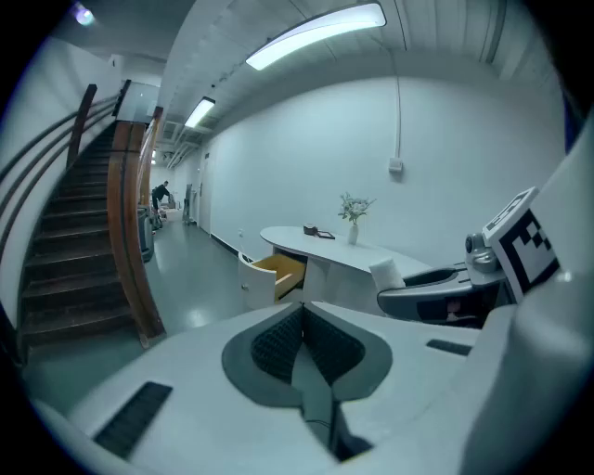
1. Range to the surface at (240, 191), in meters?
1.865
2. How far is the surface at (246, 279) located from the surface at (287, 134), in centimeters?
148.7
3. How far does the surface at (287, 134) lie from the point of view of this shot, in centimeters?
130.9
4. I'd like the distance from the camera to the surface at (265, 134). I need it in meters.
1.502
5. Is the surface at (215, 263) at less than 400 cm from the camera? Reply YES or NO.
YES
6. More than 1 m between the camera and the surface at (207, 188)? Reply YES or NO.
YES
